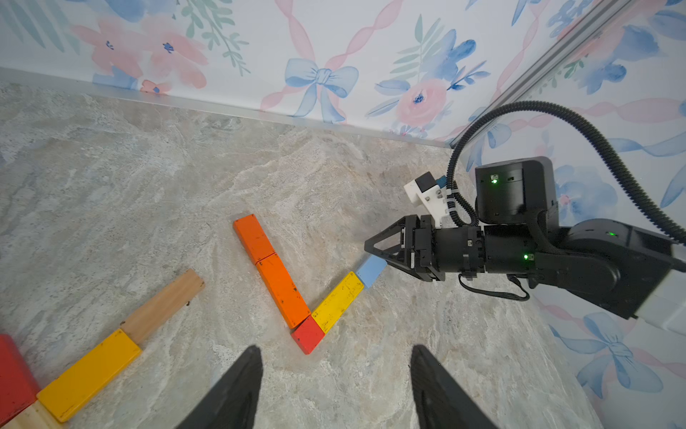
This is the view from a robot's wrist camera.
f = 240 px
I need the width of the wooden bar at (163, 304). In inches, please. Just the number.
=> 1.1
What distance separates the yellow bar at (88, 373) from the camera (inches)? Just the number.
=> 8.0
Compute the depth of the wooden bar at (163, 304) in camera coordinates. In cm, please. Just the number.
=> 24.6
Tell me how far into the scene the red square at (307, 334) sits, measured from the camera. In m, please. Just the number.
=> 0.296
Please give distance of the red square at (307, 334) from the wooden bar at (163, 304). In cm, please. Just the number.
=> 15.9
